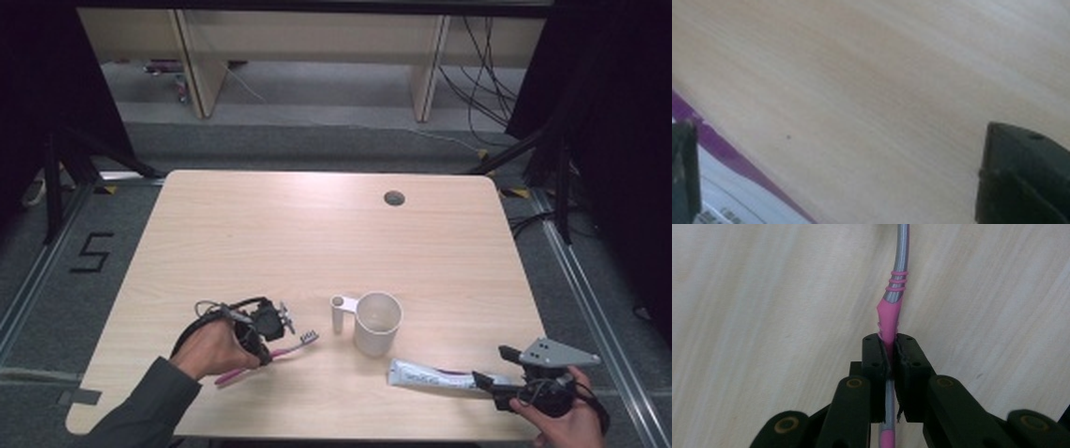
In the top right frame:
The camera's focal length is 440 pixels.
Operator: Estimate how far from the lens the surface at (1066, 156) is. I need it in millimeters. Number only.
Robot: 85
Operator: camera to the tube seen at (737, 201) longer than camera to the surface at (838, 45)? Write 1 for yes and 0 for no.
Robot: 0
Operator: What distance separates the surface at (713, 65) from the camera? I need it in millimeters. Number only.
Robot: 175
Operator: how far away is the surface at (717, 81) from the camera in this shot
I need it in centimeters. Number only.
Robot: 17.1
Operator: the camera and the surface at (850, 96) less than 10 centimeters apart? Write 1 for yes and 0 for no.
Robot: 0
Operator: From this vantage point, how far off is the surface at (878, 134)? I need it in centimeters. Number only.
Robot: 16.6
